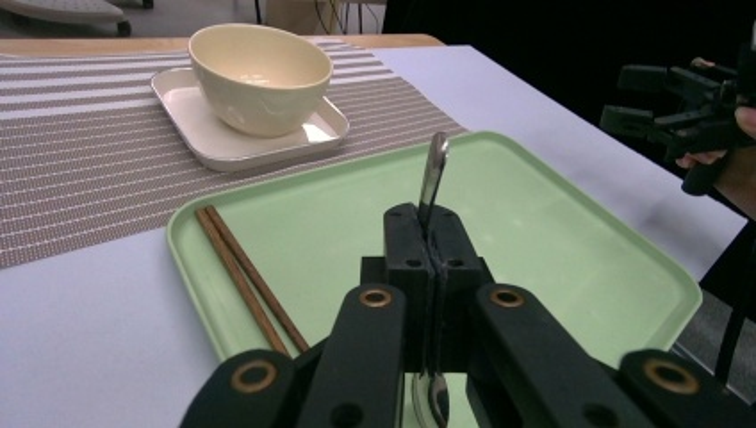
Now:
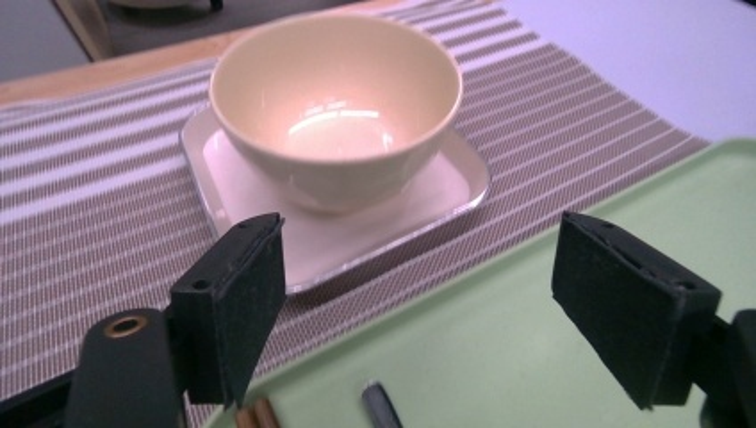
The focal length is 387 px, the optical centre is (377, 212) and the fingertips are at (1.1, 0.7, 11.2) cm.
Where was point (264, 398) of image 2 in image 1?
[212, 206]
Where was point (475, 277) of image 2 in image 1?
[334, 169]
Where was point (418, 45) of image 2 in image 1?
[308, 48]
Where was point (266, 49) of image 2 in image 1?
[217, 36]
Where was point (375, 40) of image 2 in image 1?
[284, 44]
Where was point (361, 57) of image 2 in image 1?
[274, 53]
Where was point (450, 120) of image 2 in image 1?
[322, 79]
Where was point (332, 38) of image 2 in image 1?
[257, 39]
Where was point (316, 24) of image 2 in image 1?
[248, 30]
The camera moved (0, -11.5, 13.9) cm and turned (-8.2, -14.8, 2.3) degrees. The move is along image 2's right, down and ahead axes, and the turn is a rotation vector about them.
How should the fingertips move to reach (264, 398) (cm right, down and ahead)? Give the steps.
Match in image 1: (212, 206)
Lens distortion: small
Without the rotation = (212, 206) rotated by (8.2, 14.8, -2.3) degrees = (318, 157)
Disparity in y = 157 - 398 = -241 px
Pixels from centre = 157 - 212 = -55 px
Depth = (focal length · move down - pixels from centre · move ahead) / disparity = (387 · (-11.5) - (-55) · 13.9) / (-241) = (-4450.5 - (-764.5)) / (-241) = -3686 / (-241) = 15.3 cm
Right of the camera = (x - centre x) · depth / focal length = (264 - 377) · 15.3 / 387 = -4.5 cm
Down from the camera = (y - centre y) · depth / focal length = (398 - 212) · 15.3 / 387 = 7.4 cm
From the fingertips = (right, down, depth) - fingertips = (-4.5, 7.4, 15.3) - (1.1, 0.7, 11.2) = (-5.6, 6.7, 4.1) cm
Would closing now pinch that exact spot? no
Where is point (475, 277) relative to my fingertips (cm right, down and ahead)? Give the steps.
Match in image 1: (334, 169)
Lens distortion: small
Without the rotation = (334, 169) rotated by (8.2, 14.8, -2.3) degrees = (432, 111)
Disparity in y = 111 - 277 = -166 px
Pixels from centre = 111 - 212 = -101 px
Depth = (focal length · move down - pixels from centre · move ahead) / disparity = (387 · (-11.5) - (-101) · 13.9) / (-166) = (-4450.5 - (-1403.9)) / (-166) = -3046.6 / (-166) = 18.4 cm
Right of the camera = (x - centre x) · depth / focal length = (475 - 377) · 18.4 / 387 = 4.7 cm
Down from the camera = (y - centre y) · depth / focal length = (277 - 212) · 18.4 / 387 = 3.1 cm
From the fingertips = (right, down, depth) - fingertips = (4.7, 3.1, 18.4) - (1.1, 0.7, 11.2) = (3.6, 2.4, 7.2) cm
Would closing now pinch that exact spot? no
